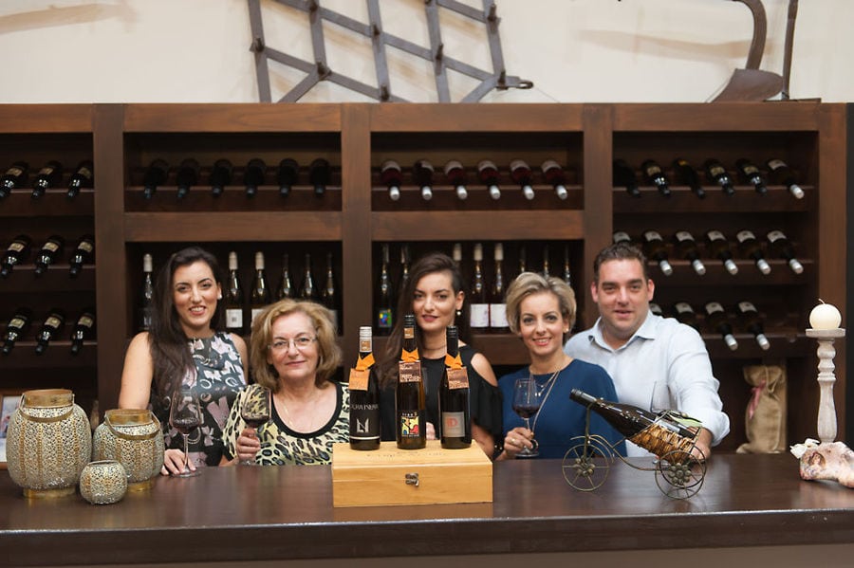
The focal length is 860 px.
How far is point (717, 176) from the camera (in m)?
3.779
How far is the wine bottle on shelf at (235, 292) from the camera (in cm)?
377.1
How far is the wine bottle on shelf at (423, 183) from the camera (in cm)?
374.4
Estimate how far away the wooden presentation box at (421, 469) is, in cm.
177.1
